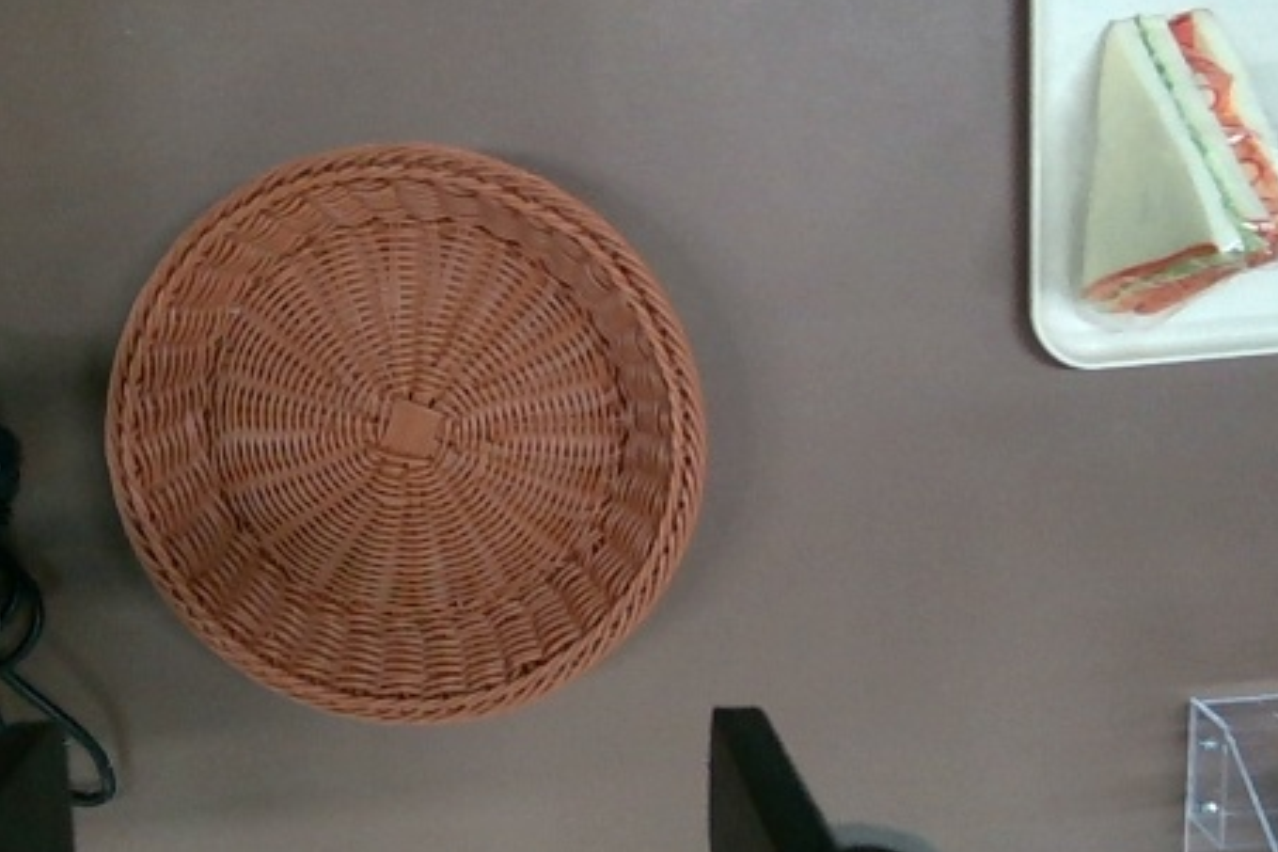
Would a sticker reading 'bigger of the pair' be misplaced if it went on the triangular white-bread sandwich rather than the basket at (407,413)?
=> yes
Gust hitting the triangular white-bread sandwich on its centre-facing side: would it move left or right in the photo?
=> right
If told to leave out the wider object, which of the basket at (407,413) or the triangular white-bread sandwich would you keep?
=> the triangular white-bread sandwich
Does the basket at (407,413) come after or before the image centre in a left-to-right scan?
=> before
